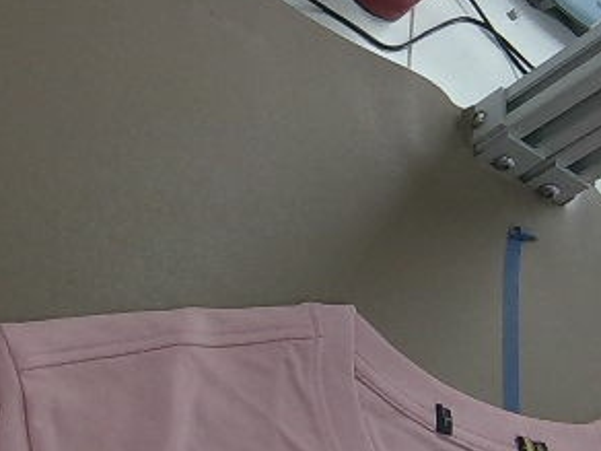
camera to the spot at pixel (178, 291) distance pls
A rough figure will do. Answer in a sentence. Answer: The camera is 35 cm from the spot at pixel (178, 291).
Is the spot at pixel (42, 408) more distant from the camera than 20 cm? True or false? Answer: true
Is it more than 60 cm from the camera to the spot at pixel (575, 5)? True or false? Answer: true
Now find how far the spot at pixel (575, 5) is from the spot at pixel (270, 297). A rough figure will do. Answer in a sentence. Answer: The distance is about 55 cm.
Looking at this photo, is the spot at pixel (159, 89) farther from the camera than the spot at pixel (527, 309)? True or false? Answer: false
